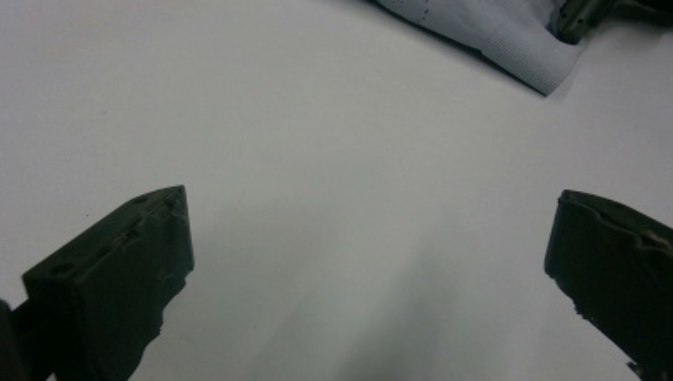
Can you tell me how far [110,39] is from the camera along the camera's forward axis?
227 millimetres

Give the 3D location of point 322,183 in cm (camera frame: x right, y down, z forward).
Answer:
(-0.7, -0.3, 17.8)

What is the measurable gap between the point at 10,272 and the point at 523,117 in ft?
0.884

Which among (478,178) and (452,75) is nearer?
(478,178)

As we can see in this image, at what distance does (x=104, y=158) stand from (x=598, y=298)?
0.195m

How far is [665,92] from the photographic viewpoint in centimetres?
26.4

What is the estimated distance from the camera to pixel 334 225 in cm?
16.4

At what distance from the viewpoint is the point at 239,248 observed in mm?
152

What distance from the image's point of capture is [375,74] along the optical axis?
236mm

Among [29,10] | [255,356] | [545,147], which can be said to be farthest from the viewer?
[29,10]

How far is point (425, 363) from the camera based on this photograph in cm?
13.3

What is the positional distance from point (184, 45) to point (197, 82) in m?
0.039

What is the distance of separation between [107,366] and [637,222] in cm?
10.1

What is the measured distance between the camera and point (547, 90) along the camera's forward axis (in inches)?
9.54

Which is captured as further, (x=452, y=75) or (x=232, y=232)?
(x=452, y=75)

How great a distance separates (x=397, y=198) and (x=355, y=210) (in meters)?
0.022

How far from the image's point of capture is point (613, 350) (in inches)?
5.69

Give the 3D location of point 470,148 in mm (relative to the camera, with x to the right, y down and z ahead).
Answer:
(76, -24, 205)

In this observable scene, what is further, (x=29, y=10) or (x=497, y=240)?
(x=29, y=10)

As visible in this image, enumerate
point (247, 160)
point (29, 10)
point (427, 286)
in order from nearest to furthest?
point (427, 286) → point (247, 160) → point (29, 10)

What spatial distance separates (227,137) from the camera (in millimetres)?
189

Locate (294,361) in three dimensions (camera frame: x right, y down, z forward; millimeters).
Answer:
(-15, 61, 129)

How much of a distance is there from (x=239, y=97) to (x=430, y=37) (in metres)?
0.155
